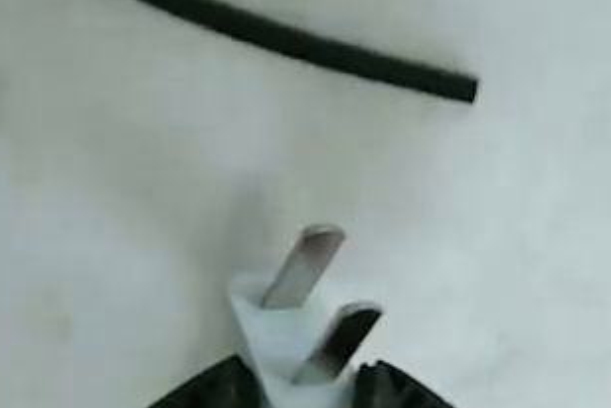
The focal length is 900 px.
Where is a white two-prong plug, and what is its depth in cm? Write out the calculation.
Location: (297, 345)
Edges: (247, 350), (376, 319)
Span in pixels = √((376 − 247)² + (350 − 319)²) = 133 px
Actual span ≈ 2.0 cm
Distance = focal length × actual span / span in pixels = 900 × 2.0 / 133 = 13.5 cm
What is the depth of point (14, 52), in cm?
11.9
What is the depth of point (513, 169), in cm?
12.3
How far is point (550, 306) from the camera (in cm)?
13.4
